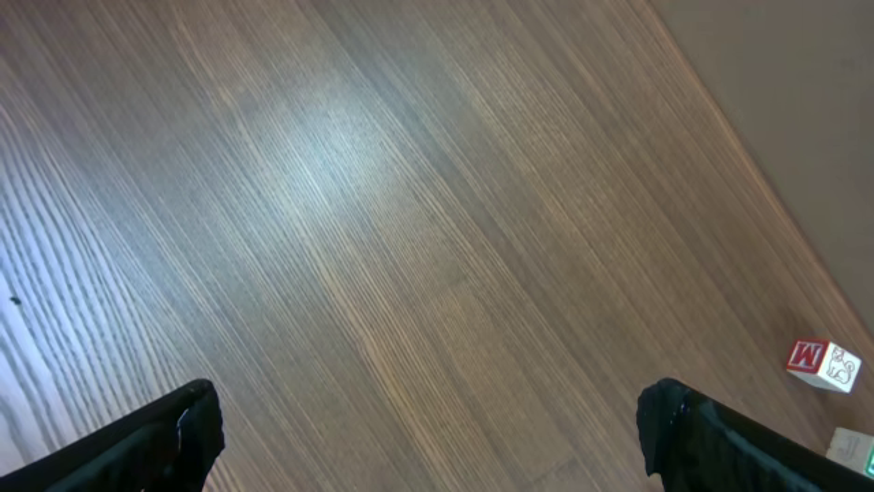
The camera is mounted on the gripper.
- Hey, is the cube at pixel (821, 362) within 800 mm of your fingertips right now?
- yes
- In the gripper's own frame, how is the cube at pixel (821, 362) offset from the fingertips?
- 306 mm right, 164 mm down, 203 mm forward
